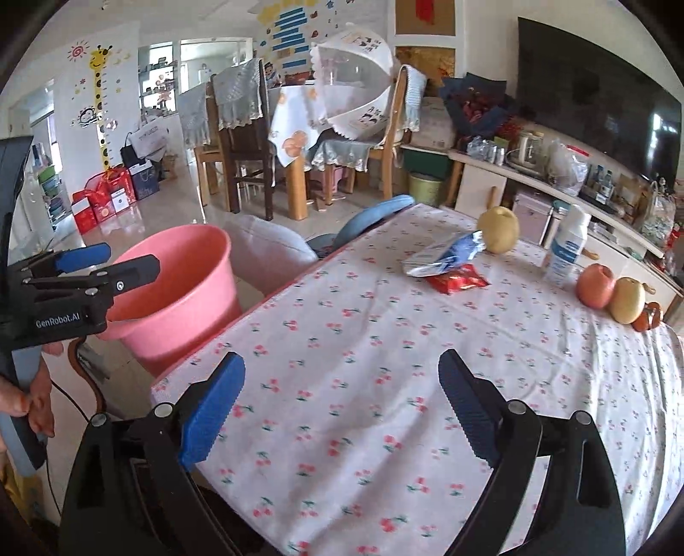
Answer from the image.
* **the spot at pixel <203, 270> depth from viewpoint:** 15 inches
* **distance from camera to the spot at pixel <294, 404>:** 8 inches
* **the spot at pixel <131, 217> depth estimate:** 71 inches
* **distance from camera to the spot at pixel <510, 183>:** 44 inches
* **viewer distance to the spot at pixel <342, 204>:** 66 inches
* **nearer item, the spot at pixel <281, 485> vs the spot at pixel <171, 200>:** The spot at pixel <281, 485>
